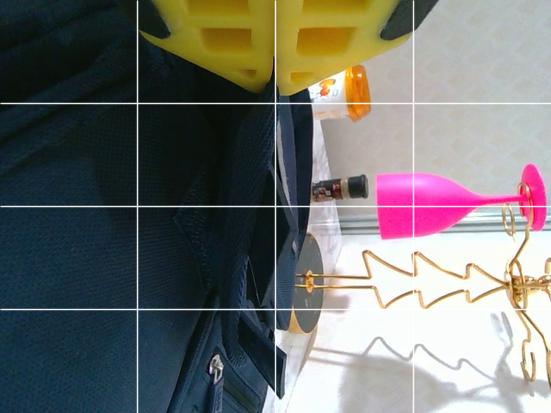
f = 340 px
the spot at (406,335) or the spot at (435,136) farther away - the spot at (435,136)
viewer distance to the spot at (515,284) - 401 millimeters
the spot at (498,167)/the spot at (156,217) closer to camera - the spot at (156,217)
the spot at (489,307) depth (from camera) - 542 millimeters
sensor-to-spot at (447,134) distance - 698 millimeters
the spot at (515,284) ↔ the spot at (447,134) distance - 389 millimeters
